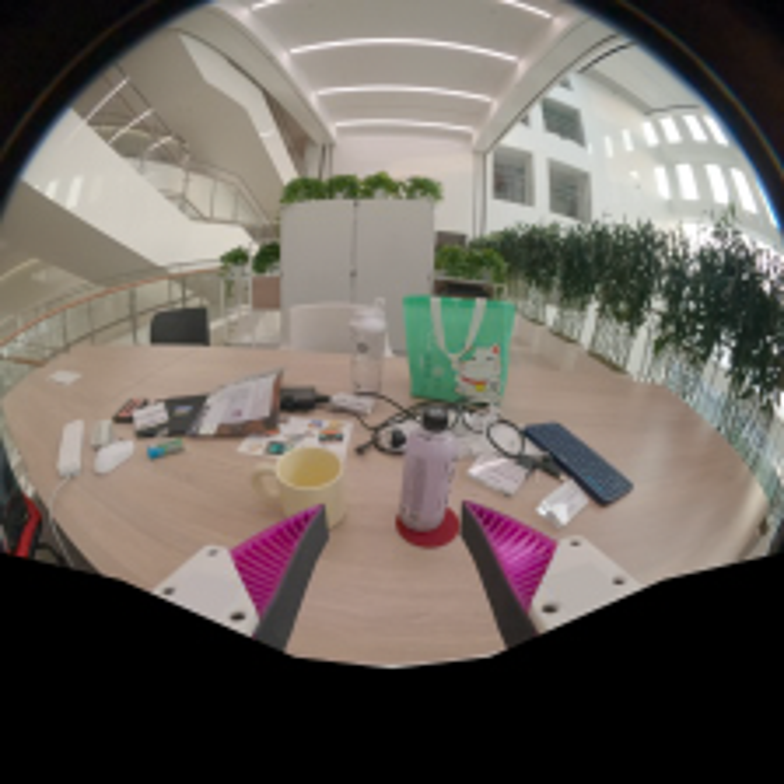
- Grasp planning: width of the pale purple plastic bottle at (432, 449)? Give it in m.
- 0.059 m
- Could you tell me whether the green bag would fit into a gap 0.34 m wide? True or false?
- true
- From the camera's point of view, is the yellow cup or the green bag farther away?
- the green bag
